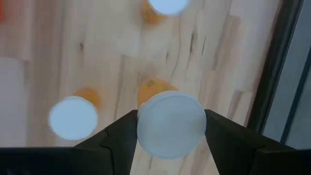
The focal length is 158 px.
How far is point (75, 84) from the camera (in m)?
0.214
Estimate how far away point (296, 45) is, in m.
0.266
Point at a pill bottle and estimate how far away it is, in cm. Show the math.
Pixel: (169, 123)
Edge pixels: (138, 118), (206, 119)
Span in the image = sqrt((206 - 138)^2 + (119 - 118)^2) = 68 px
Actual span: about 4.2 cm
Distance = focal length * actual span / span in the image = 158 * 4.2 / 68 = 9.8 cm
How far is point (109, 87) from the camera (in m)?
0.225
